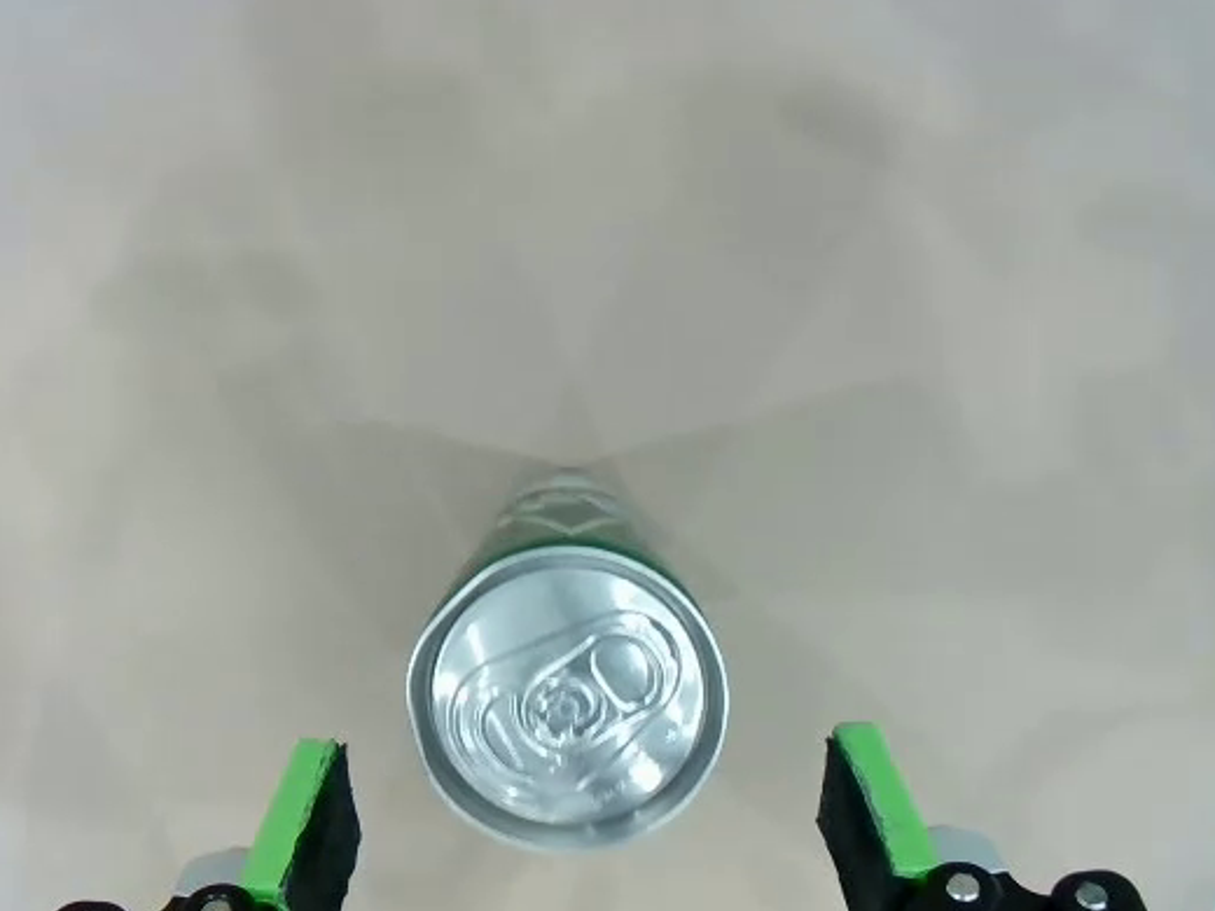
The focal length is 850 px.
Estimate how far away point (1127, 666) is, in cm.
26.6
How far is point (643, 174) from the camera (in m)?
0.249
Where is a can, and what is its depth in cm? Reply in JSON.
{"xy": [568, 673], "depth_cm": 13.3}
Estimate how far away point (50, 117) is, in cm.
24.6
